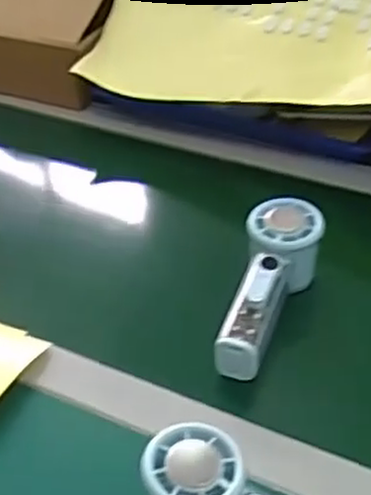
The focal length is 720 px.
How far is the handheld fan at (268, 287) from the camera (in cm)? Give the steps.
Edges: (292, 197), (245, 382)
Actual size ≈ 14.7 cm
Size in the image = √((292 − 245)² + (382 − 197)²) = 191 px
Depth = focal length × actual size ÷ size in the image = 720 × 14.7 ÷ 191 = 55.4 cm
